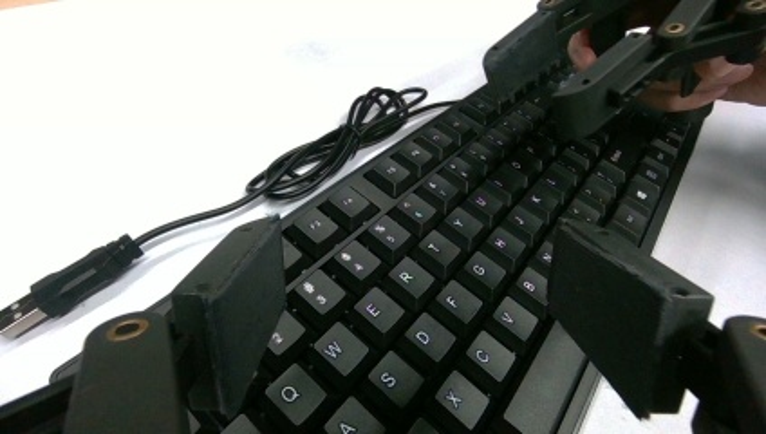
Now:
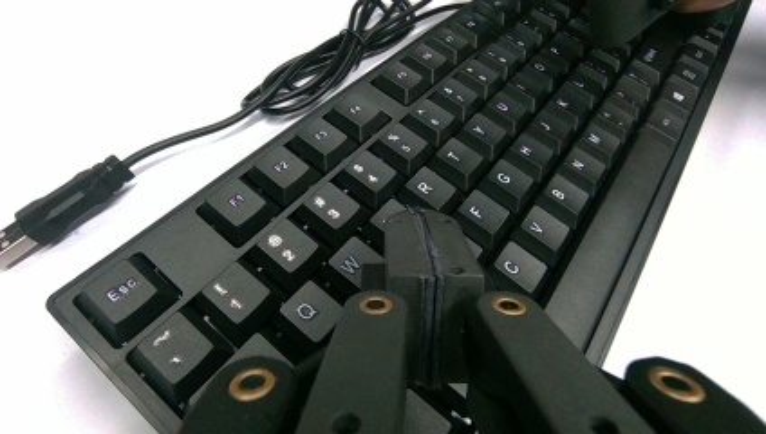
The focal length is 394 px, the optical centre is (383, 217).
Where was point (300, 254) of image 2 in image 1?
[288, 337]
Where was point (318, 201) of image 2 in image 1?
[308, 287]
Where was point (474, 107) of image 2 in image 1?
[454, 201]
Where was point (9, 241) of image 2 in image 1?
[22, 313]
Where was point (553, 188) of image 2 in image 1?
[524, 280]
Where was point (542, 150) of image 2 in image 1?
[515, 244]
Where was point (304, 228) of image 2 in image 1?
[293, 311]
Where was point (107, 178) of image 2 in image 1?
[119, 255]
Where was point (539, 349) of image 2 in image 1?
on the gripper
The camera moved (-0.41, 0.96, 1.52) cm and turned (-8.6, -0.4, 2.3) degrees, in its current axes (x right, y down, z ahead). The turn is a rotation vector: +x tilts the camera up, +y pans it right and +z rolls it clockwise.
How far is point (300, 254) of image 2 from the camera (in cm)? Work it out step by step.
In image 1: (288, 337)
Lens distortion: small
Without the rotation = (288, 337) rotated by (8.6, 0.4, -2.3) degrees = (298, 278)
Disparity in y = 278 - 254 = 24 px
Pixels from centre = 278 - 217 = 61 px
Depth = (focal length * move down - pixels from centre * move ahead) / disparity = (394 * 0.96 - 61 * 1.52) / 24 = (378.24 - 92.72) / 24 = 285.52 / 24 = 11.9 cm
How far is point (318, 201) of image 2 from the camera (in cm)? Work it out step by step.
In image 1: (308, 287)
Lens distortion: small
Without the rotation = (308, 287) rotated by (8.6, 0.4, -2.3) degrees = (314, 230)
Disparity in y = 230 - 201 = 29 px
Pixels from centre = 230 - 217 = 13 px
Depth = (focal length * move down - pixels from centre * move ahead) / disparity = (394 * 0.96 - 13 * 1.52) / 29 = (378.24 - 19.76) / 29 = 358.48 / 29 = 12.4 cm
